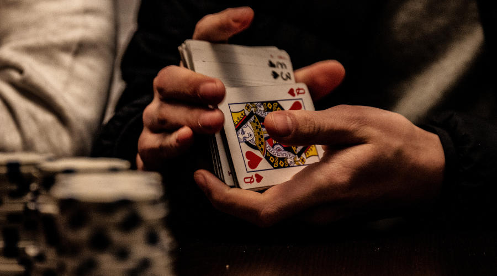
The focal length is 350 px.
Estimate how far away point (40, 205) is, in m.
0.139
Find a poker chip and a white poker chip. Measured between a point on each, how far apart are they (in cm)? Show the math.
Poker chip: at (78, 168), depth ≈ 13.6 cm
White poker chip: at (108, 186), depth ≈ 13.2 cm
Offset across the image ≈ 1.5 cm
Depth offset = 13.6 - 13.2 = 0.4 cm
Straight-line distance = √(offset across the image² + depth offset²) = √(1.5² + 0.4²) = 1.6 cm
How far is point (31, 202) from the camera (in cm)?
14.3
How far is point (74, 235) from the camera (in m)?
0.136
